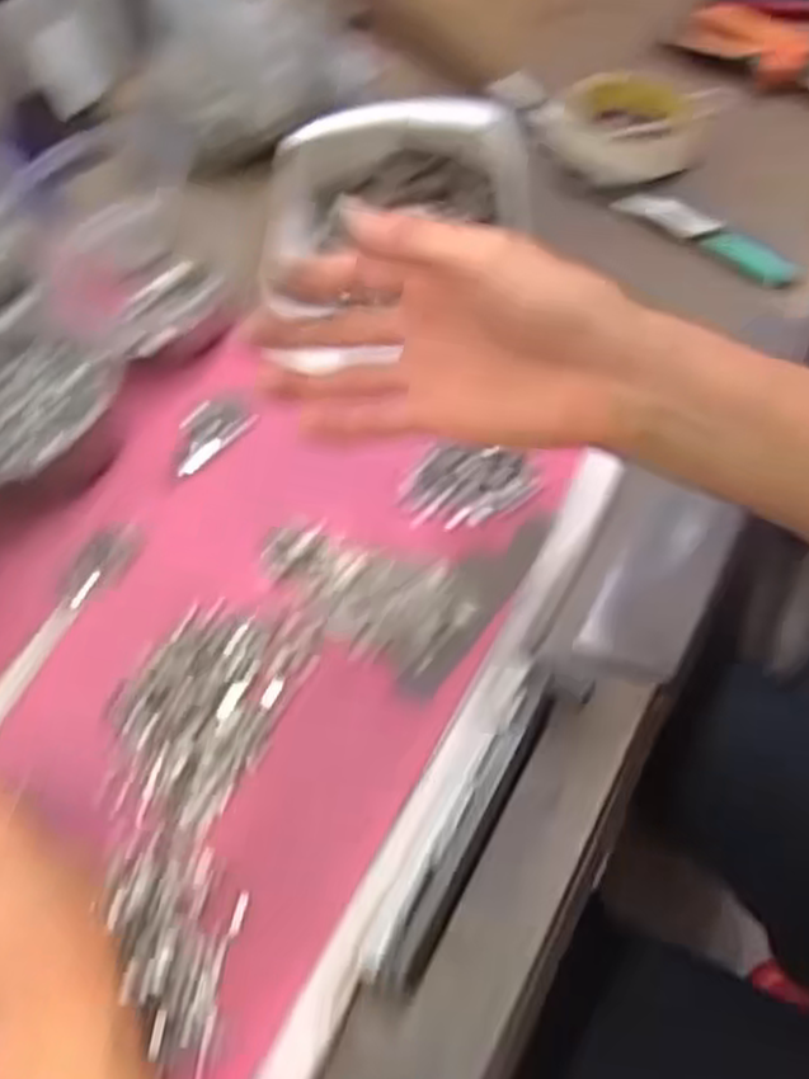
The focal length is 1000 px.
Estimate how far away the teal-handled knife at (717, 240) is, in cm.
64.2
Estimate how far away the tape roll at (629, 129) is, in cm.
71.0
